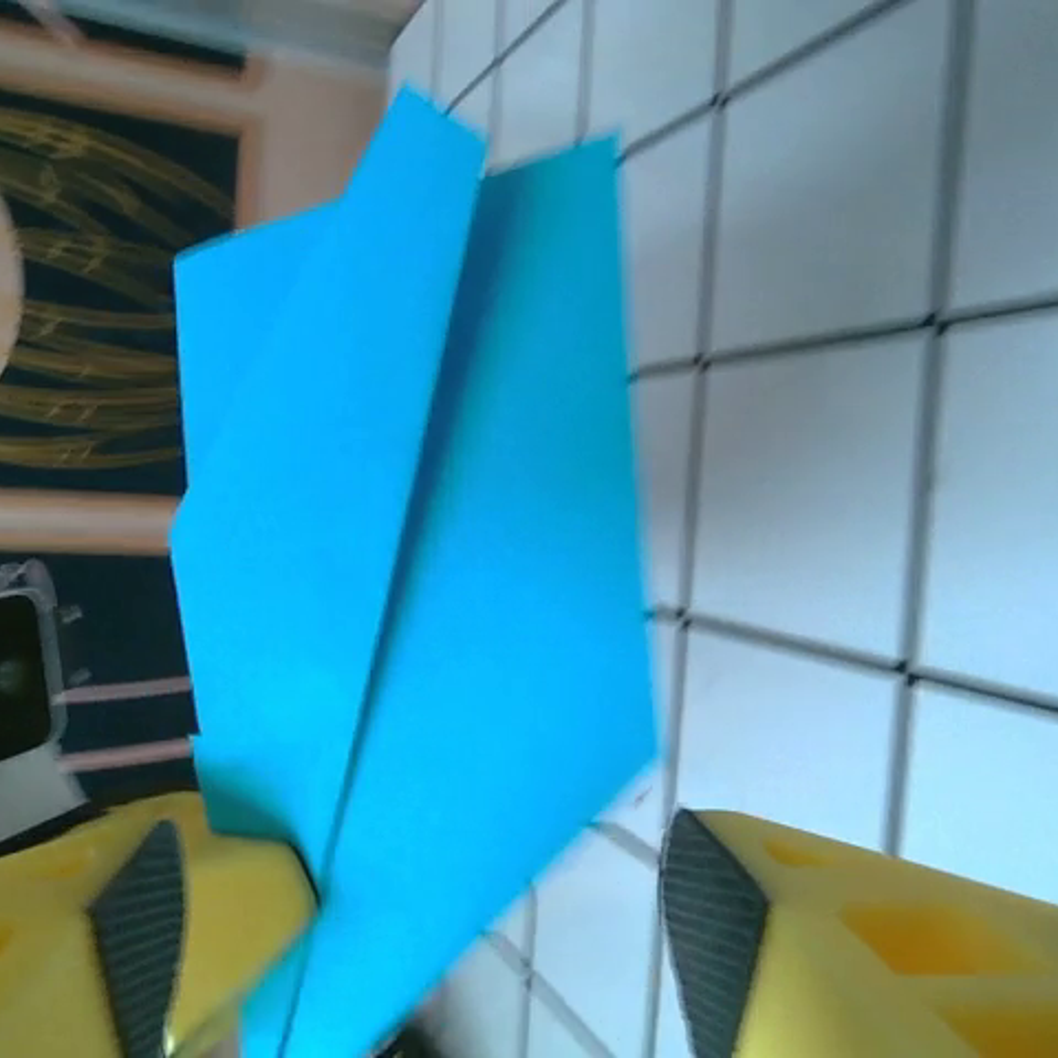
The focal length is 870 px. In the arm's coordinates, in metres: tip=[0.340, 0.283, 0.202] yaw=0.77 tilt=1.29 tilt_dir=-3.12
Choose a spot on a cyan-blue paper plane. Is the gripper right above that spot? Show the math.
Cyan-blue paper plane: pixel (408, 552)
Where the gripper would land: right of the picture
Error right in the picture ≈ -0.046 m
Error up in the picture ≈ 0.046 m
Picture right, in the arm's axes = (cos(yaw), sin(yaw)) = (cos(0.77), sin(0.77)) = (0.718, 0.696)
Picture up, in the arm's axes = (-sin(yaw), cos(yaw)) = (-0.696, 0.718)
Move = error right × picture right + error up × picture up = -0.046 × (0.718, 0.696) + 0.046 × (-0.696, 0.718) = (-0.065, 0.001) m
New position = tip + move = (0.340, 0.283) + (-0.065, 0.001) = (0.275, 0.284) m
Length of the move = √((-0.065)² + 0.001²) = 0.065 m
Lined up (within 0.02 m)? 0.065 ≥ 0.02, so no
